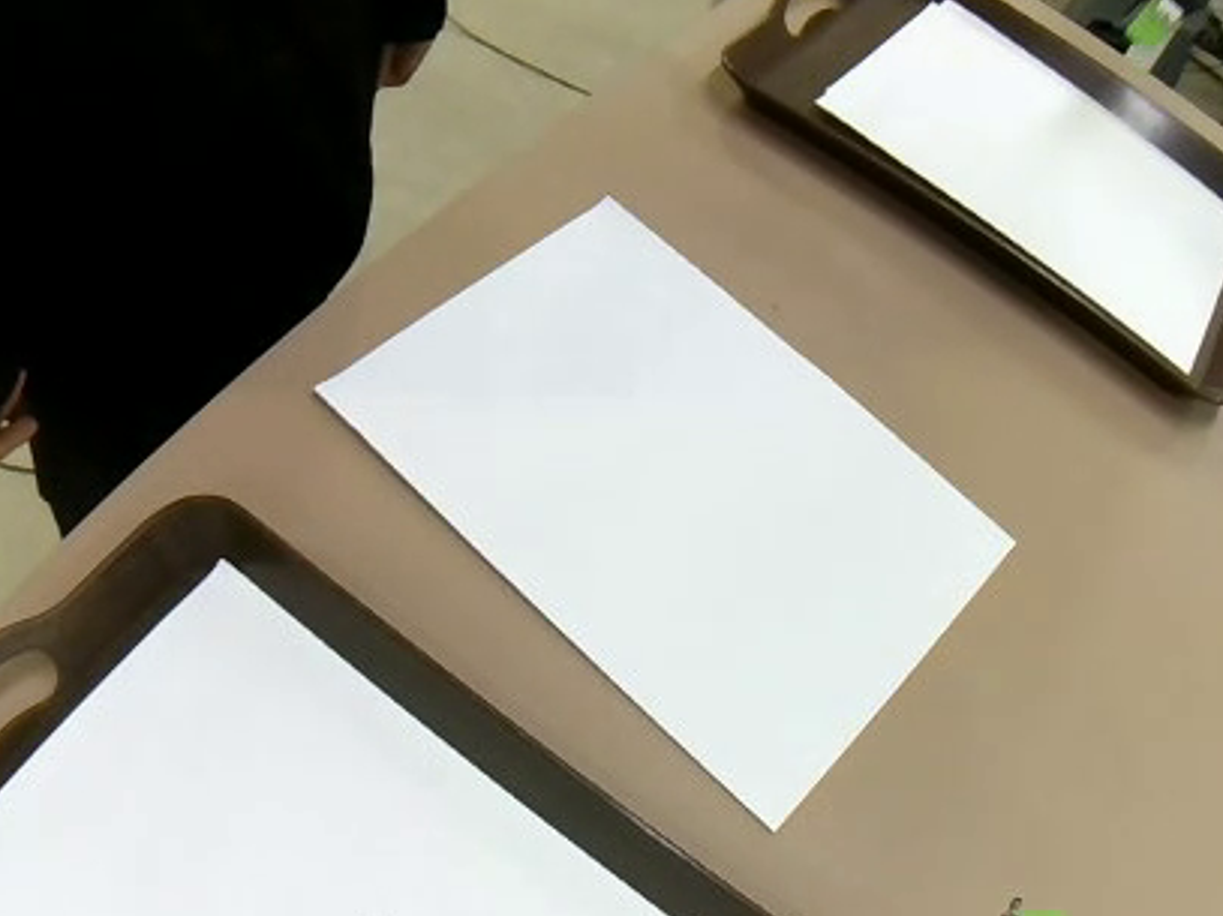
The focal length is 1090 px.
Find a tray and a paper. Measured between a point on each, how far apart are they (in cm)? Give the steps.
Tray: at (782, 70), depth: about 65.8 cm
Paper: at (755, 560), depth: about 50.7 cm
Gap in the image plane: about 33.8 cm
Depth gap = 65.8 - 50.7 = 15.1 cm
Straight-line distance = sqrt(gap in the image plane^2 + depth gap^2) = sqrt(33.8^2 + 15.1^2) = 37.0 cm
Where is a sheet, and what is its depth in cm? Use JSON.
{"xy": [951, 94], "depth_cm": 69.1}
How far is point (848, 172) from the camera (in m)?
0.636
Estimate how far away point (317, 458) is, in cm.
47.8
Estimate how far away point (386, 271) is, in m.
0.528
